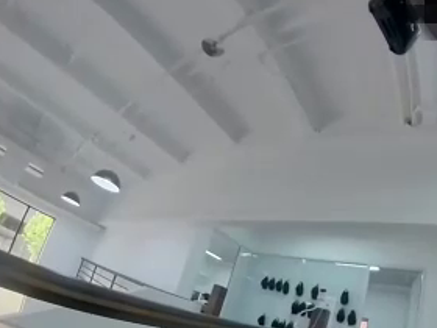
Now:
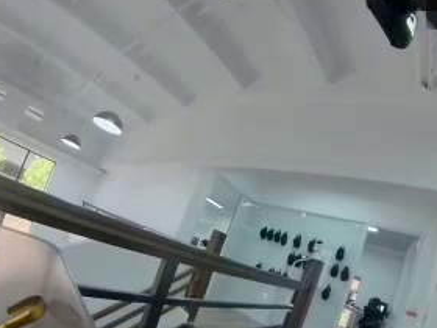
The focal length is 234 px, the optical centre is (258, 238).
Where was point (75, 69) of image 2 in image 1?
[74, 128]
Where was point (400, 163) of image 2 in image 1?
[394, 202]
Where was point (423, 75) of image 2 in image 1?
[406, 113]
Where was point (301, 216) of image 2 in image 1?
[302, 262]
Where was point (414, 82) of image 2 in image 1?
[397, 120]
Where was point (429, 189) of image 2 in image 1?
[427, 224]
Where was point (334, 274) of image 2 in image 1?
[341, 319]
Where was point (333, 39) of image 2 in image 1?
[316, 90]
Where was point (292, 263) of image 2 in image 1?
[296, 312]
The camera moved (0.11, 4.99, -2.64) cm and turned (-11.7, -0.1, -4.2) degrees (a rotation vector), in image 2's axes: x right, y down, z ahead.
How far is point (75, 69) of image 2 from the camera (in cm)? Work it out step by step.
Same point in image 1: (74, 128)
Lens distortion: too large to triangulate
Estimated depth ~ 322.8 cm
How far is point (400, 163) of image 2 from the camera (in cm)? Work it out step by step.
Same point in image 1: (394, 202)
Lens distortion: too large to triangulate
Estimated depth ~ 196.9 cm
